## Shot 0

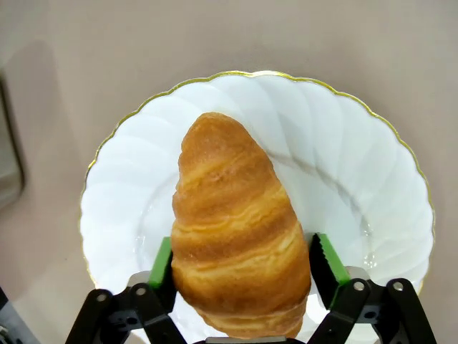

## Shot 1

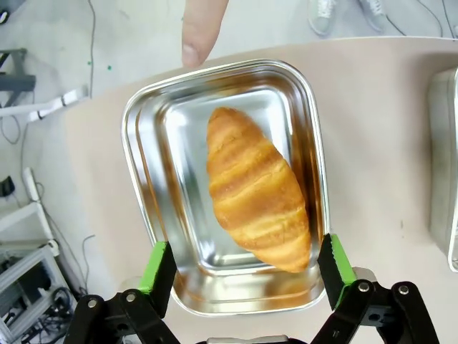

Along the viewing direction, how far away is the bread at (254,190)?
17.4 cm
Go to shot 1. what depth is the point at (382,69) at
17.7 cm
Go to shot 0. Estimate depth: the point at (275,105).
11.5 cm
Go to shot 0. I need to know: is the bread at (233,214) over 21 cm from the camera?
No
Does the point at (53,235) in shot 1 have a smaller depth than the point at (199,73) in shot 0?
No
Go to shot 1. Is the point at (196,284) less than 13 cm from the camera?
No
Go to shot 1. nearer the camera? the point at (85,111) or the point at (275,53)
The point at (275,53)
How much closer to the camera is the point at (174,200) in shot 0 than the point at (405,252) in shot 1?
10.4 cm
